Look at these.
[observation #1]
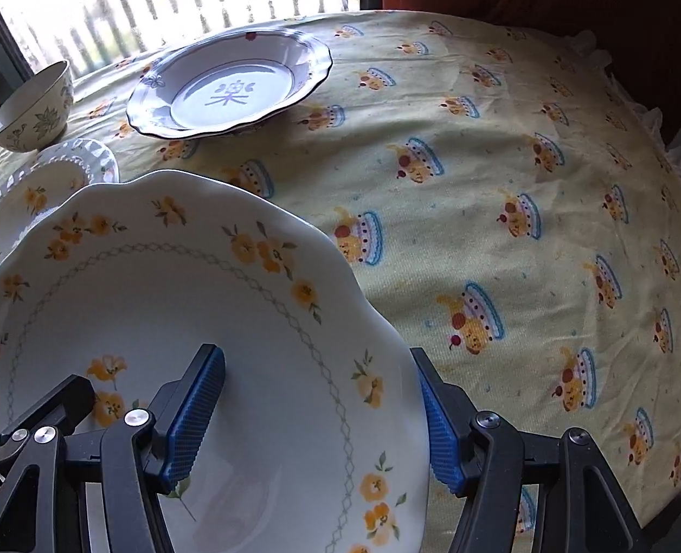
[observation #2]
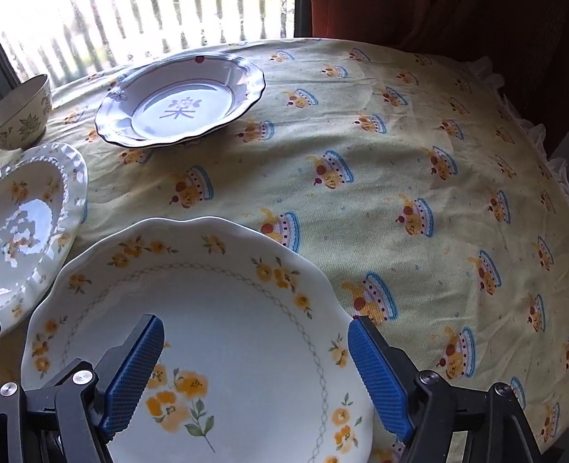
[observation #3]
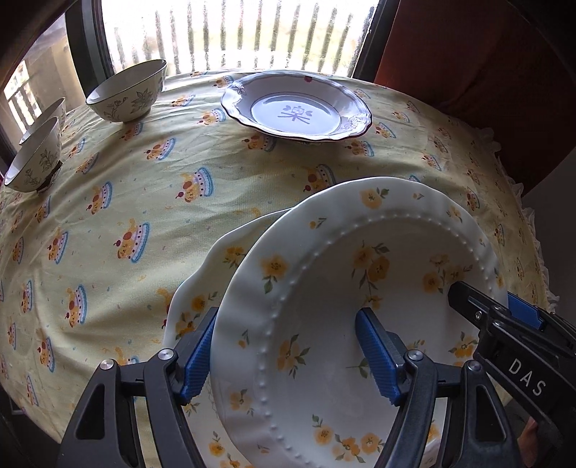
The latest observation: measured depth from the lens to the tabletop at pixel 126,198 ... 17.3 centimetres
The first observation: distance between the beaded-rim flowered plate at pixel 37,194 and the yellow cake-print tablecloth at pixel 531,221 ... 39.9 centimetres
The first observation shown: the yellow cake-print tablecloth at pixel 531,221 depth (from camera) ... 20.2 centimetres
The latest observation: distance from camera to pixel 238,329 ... 8.6 centimetres
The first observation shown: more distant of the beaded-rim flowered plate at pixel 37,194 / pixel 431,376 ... the beaded-rim flowered plate at pixel 37,194
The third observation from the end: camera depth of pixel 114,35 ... 130.5 centimetres
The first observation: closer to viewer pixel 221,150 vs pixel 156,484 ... pixel 156,484
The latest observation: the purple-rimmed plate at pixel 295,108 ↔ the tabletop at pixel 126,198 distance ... 22.8 centimetres
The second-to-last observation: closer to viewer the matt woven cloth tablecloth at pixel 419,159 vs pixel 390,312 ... pixel 390,312
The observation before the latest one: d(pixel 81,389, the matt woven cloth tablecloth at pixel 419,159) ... 29.3 centimetres
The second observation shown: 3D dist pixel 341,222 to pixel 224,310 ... 10.7 centimetres
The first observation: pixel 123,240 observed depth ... 11.9 centimetres
